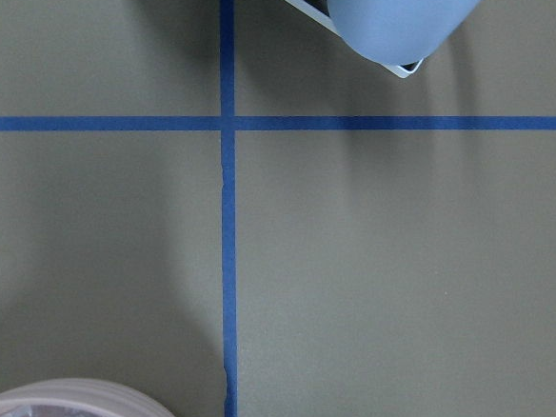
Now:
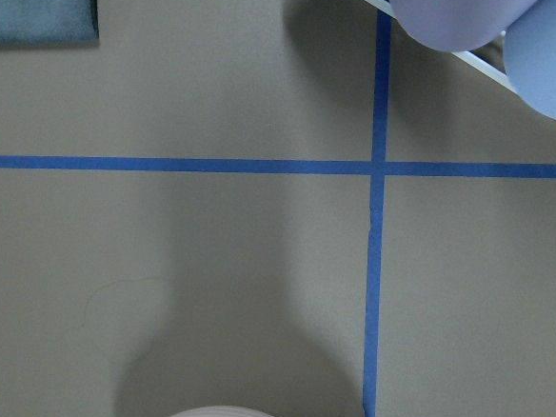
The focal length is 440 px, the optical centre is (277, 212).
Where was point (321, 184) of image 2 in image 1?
[170, 141]
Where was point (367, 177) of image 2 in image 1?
[217, 133]
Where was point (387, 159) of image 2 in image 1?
[235, 113]
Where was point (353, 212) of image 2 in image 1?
[205, 169]
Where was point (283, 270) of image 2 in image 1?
[135, 233]
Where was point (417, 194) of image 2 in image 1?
[267, 149]
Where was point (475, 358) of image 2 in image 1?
[331, 310]
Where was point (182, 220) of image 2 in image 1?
[21, 184]
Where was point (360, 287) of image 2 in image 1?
[216, 246]
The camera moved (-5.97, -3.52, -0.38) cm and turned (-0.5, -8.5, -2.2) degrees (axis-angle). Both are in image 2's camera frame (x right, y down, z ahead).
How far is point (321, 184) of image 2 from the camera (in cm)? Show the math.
Same point in image 1: (170, 141)
Lens distortion: small
Corrected for the turn = (170, 141) rotated by (0.5, 8.5, 2.2) degrees = (240, 136)
Disparity in x = 240 - 321 = -81 px
Pixels from centre = 240 - 277 = -37 px
Depth = (focal length * move right - pixels from centre * move ahead) / disparity = (440 * (-5.97) - (-37) * (-0.38)) / (-81) = (-2626.8 - 14.06) / (-81) = -2640.86 / (-81) = 32.6 cm
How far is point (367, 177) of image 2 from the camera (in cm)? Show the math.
Same point in image 1: (217, 133)
Lens distortion: small
Corrected for the turn = (217, 133) rotated by (0.5, 8.5, 2.2) degrees = (286, 129)
Disparity in x = 286 - 367 = -81 px
Pixels from centre = 286 - 277 = 9 px
Depth = (focal length * move right - pixels from centre * move ahead) / disparity = (440 * (-5.97) - 9 * (-0.38)) / (-81) = (-2626.8 - (-3.42)) / (-81) = -2623.38 / (-81) = 32.4 cm
